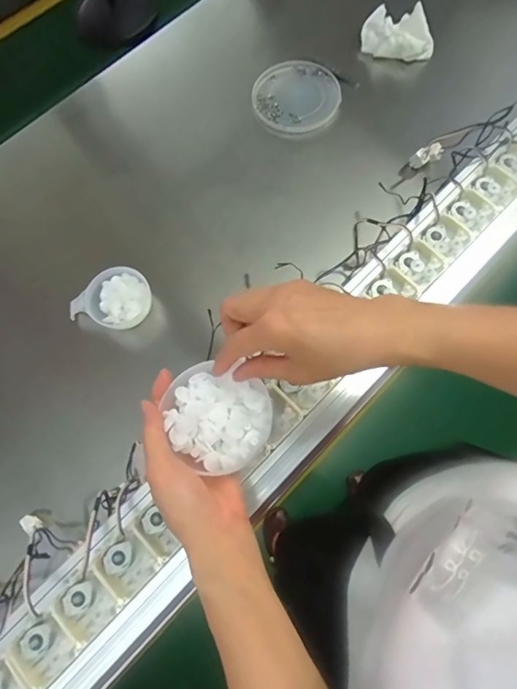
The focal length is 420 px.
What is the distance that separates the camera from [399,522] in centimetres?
41.0

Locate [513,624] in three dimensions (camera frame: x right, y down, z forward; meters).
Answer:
(0.118, 0.129, 0.195)

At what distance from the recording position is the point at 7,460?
105.6 centimetres

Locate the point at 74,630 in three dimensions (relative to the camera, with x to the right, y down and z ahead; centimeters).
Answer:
(-17.2, 26.7, 39.4)

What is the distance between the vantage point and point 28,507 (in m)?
1.092

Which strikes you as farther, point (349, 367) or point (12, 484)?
point (12, 484)

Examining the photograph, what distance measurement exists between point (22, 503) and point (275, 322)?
1084mm

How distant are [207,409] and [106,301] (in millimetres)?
374

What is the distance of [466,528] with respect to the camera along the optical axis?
0.826ft

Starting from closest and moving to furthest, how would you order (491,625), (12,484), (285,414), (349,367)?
1. (491,625)
2. (349,367)
3. (285,414)
4. (12,484)

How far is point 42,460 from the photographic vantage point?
1.131 meters

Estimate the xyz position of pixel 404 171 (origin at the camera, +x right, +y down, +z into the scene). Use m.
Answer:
(0.263, -0.312, 0.763)

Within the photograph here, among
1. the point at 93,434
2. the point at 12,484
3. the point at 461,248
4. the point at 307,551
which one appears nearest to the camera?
the point at 461,248

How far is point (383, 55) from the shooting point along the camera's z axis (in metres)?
0.840

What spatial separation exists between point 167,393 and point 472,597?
25.2 cm

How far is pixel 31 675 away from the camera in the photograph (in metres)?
0.385

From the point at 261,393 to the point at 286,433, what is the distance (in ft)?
0.387

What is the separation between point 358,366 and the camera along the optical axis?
0.296 meters

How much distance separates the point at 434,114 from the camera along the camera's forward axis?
1.420 meters

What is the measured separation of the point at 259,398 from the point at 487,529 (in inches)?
7.14

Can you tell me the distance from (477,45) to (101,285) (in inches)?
48.84

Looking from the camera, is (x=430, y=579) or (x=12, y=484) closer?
(x=430, y=579)

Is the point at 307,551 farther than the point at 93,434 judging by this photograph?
No
